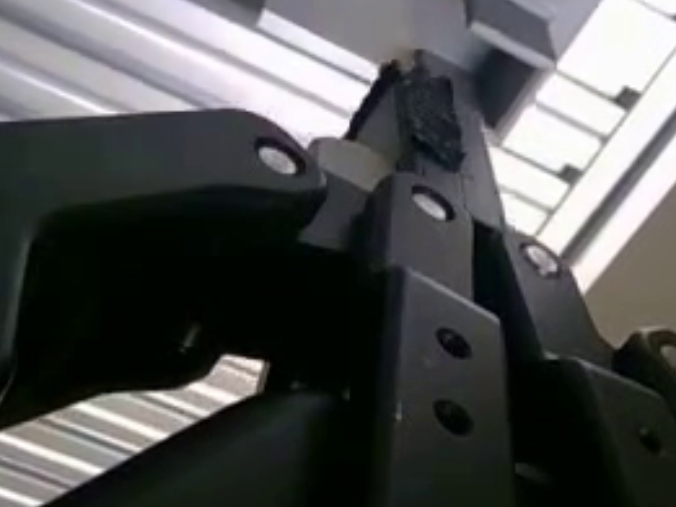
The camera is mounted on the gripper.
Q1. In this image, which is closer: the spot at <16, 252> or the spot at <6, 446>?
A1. the spot at <16, 252>

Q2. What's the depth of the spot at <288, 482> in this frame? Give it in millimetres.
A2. approx. 80 mm

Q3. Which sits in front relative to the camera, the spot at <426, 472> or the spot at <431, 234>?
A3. the spot at <426, 472>

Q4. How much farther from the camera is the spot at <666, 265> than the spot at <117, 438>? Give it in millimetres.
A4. approx. 895 mm

